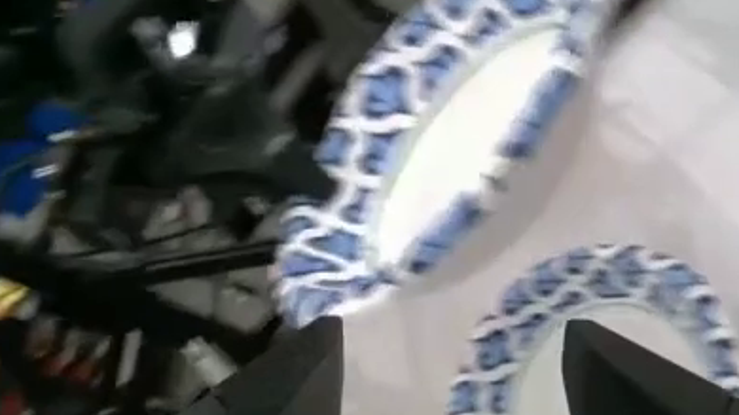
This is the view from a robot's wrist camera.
**How far is the point at (455,359) to the point at (302,355)? [centimeters] Digits only.**
42.5

**distance from the point at (715,154) to the point at (736,321)? [centimeters] Digits only.**
11.8

**Tell me which of the point at (715,154) and the point at (302,355) is more distant from the lens.**
point at (715,154)

**In three-dimensional space, how far apart are the point at (736,8) and the point at (194,343)? [centimeters] Digits only.**
57.9

